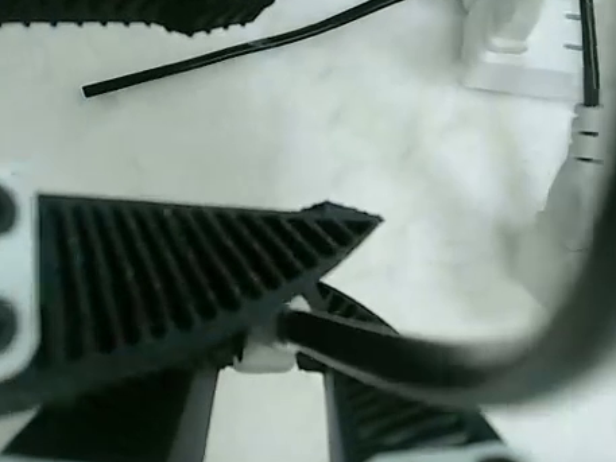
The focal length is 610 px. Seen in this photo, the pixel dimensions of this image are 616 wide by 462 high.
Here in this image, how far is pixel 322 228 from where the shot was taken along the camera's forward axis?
0.09 metres

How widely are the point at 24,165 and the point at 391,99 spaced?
122 mm

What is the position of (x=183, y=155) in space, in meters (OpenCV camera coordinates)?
(-0.041, -0.025, 0.197)

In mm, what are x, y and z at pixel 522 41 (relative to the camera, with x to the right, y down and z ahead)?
(66, -58, 185)

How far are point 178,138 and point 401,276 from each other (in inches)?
3.35

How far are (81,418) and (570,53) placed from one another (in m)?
0.17

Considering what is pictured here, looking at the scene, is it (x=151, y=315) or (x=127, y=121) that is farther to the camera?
(x=127, y=121)

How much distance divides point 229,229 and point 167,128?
12.6cm

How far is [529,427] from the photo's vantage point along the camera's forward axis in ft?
0.60

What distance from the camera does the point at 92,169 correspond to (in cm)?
19.5

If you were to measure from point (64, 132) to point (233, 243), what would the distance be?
5.49 inches

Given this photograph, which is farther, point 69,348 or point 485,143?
point 485,143

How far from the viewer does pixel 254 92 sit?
204 millimetres

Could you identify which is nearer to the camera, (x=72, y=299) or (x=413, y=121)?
(x=72, y=299)

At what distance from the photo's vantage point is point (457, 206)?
196mm

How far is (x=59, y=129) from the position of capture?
0.20m

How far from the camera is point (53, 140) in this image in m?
0.20

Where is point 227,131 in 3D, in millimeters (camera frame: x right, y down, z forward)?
(-27, -33, 200)

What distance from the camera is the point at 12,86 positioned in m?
0.20

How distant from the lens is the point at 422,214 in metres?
0.20

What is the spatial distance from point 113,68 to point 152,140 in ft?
0.10
